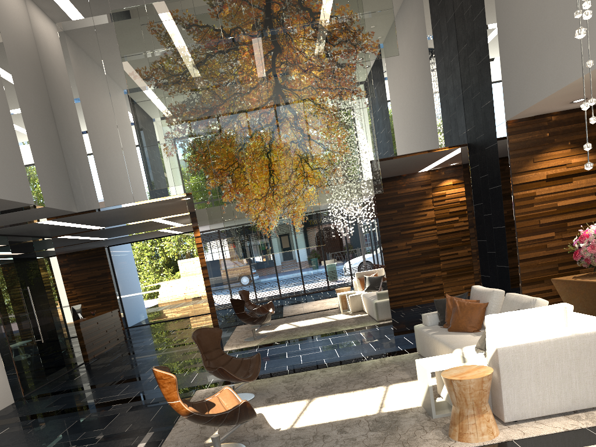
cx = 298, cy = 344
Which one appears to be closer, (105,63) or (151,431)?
(151,431)

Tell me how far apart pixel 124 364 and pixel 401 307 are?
6.01m

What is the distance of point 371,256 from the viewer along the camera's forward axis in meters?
8.04

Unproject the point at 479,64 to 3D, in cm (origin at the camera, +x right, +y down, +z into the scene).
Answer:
(249, -382, 687)

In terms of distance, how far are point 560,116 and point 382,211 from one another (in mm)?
4628

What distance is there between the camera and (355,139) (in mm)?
6830

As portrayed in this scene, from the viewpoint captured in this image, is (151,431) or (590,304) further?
(590,304)

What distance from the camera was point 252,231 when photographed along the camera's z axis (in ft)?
23.0

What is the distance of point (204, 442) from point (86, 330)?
7978mm

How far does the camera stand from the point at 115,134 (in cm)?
761

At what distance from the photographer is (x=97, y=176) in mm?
7713

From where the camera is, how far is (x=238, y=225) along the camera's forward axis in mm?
7001

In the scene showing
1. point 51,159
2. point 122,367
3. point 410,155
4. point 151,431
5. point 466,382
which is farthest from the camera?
point 122,367

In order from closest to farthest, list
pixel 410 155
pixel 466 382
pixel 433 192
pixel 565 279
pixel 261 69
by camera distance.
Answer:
pixel 466 382 < pixel 565 279 < pixel 261 69 < pixel 410 155 < pixel 433 192

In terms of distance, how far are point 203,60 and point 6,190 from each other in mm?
2991

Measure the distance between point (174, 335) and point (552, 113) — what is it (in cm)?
981

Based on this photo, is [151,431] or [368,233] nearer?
[151,431]

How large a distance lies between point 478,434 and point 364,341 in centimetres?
448

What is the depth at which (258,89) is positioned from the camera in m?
6.68

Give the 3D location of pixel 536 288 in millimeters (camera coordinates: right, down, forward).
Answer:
(3231, -755, 6804)

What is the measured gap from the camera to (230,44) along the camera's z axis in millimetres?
6571

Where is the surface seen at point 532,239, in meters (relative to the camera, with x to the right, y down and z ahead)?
(3.12, -1.39, 6.67)

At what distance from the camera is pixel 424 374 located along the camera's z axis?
14.8 feet
